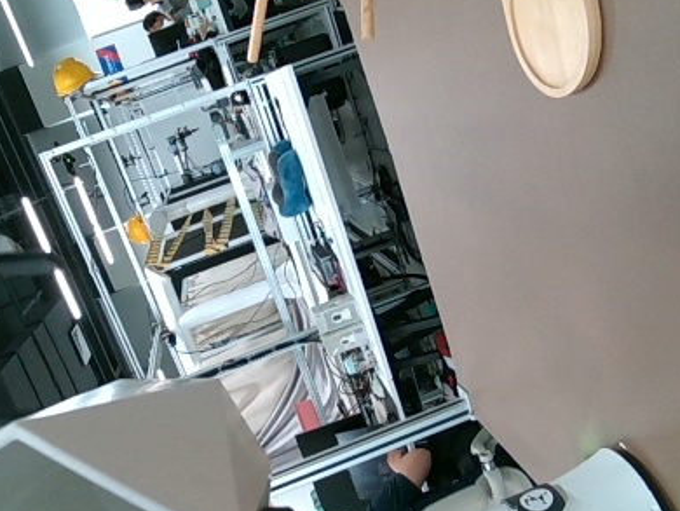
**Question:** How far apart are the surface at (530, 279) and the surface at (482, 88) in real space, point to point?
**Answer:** My estimate is 25.7 centimetres.

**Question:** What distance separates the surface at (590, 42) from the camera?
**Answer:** It's roughly 58.4 centimetres from the lens.

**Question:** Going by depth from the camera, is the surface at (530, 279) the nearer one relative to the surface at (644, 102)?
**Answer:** No.

